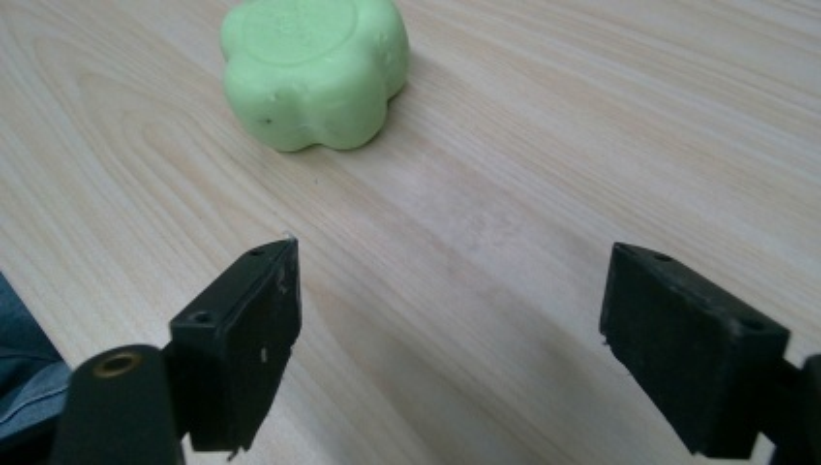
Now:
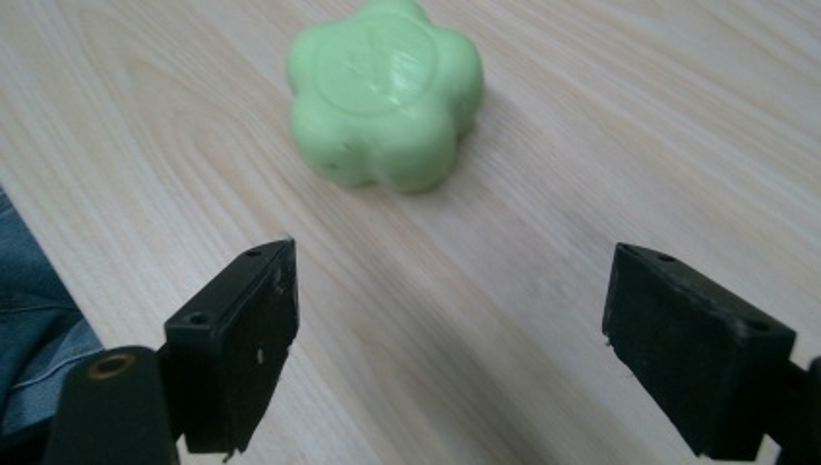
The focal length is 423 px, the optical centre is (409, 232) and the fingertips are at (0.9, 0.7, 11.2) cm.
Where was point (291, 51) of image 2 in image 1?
[222, 25]
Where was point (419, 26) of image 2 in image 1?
out of view
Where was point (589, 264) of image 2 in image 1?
[531, 193]
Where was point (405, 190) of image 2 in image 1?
[345, 148]
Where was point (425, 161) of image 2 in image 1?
[351, 102]
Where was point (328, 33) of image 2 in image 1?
[254, 6]
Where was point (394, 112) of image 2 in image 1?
[318, 59]
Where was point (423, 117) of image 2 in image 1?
[345, 60]
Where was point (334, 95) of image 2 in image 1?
[262, 53]
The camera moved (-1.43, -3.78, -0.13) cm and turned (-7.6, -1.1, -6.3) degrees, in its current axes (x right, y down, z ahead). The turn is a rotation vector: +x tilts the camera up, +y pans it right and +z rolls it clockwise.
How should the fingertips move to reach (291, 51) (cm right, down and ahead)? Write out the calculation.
In image 1: (222, 25)
Lens distortion: small
Without the rotation = (222, 25) rotated by (7.6, 1.1, 6.3) degrees = (245, -69)
Parallax in y = -69 - 51 = -120 px
Pixels from centre = -69 - 232 = -301 px
Depth = (focal length * move down - pixels from centre * move ahead) / parallax = (423 * (-3.78) - (-301) * (-0.13)) / (-120) = (-1598.94 - 39.13) / (-120) = -1638.07 / (-120) = 13.7 cm
Right of the camera = (x - centre x) * depth / focal length = (291 - 409) * 13.7 / 423 = -3.8 cm
Down from the camera = (y - centre y) * depth / focal length = (51 - 232) * 13.7 / 423 = -5.9 cm
From the fingertips = (right, down, depth) - fingertips = (-3.8, -5.9, 13.7) - (0.9, 0.7, 11.2) = (-4.7, -6.6, 2.5) cm
If I closed now, would that point be between the fingertips? no
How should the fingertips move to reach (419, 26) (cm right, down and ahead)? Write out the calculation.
In image 1: out of view, so can't triangulate
Estimated depth: about 13.2 cm
Right of the camera = (x - centre x) * depth / focal length = (419 - 409) * 13.2 / 423 = 0.3 cm
Down from the camera = (y - centre y) * depth / focal length = (26 - 232) * 13.2 / 423 = -6.4 cm
From the fingertips = (right, down, depth) - fingertips = (0.3, -6.4, 13.2) - (0.9, 0.7, 11.2) = (-0.6, -7.1, 2.0) cm
If I closed now, would that point be between the fingertips? no
